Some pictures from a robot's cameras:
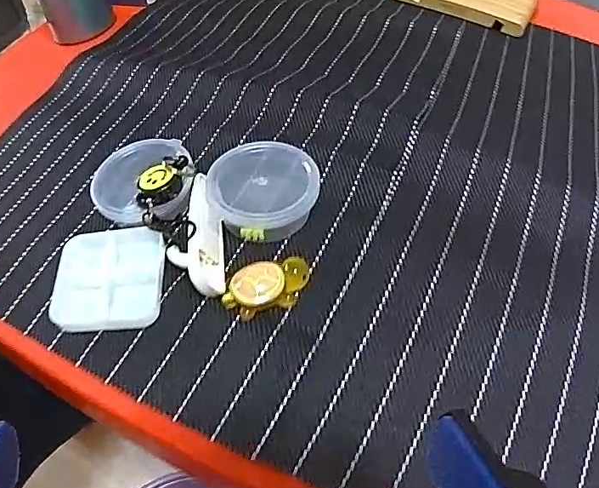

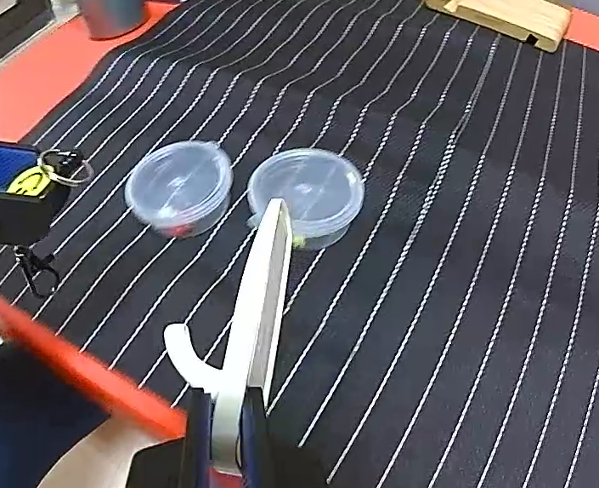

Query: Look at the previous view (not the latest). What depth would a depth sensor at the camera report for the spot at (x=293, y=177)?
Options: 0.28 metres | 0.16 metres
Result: 0.28 metres
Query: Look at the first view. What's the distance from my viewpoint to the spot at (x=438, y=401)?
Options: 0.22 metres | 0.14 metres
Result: 0.22 metres
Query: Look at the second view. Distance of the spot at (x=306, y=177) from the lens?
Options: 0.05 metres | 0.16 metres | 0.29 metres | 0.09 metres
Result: 0.29 metres
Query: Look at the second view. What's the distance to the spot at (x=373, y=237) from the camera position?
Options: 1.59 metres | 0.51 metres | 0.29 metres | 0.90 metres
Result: 0.29 metres
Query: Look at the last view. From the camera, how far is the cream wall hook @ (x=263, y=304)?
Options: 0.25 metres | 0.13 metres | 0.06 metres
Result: 0.13 metres
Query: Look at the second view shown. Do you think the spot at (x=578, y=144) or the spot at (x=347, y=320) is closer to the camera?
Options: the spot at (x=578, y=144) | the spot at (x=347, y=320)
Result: the spot at (x=347, y=320)
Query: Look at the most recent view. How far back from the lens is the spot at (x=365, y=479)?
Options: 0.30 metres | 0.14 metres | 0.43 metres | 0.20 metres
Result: 0.20 metres
